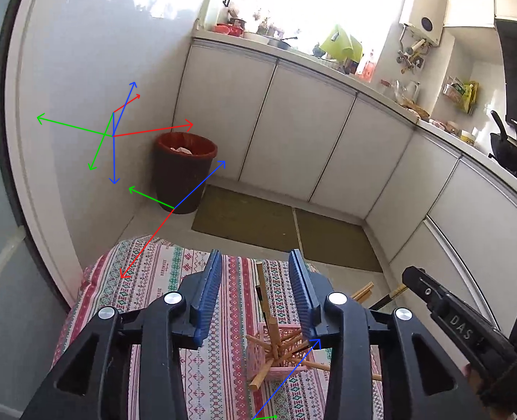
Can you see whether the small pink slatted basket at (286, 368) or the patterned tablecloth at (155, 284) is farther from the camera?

The patterned tablecloth.

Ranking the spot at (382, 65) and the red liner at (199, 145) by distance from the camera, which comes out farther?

The spot at (382, 65).

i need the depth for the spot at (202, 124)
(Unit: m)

0.998 m.

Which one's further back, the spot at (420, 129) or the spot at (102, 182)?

The spot at (420, 129).

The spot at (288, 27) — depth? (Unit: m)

1.151 m.

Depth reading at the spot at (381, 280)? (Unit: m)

1.004 m.

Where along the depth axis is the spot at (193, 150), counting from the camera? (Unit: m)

0.985 m.

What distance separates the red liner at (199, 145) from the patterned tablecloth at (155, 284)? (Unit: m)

0.738 m.

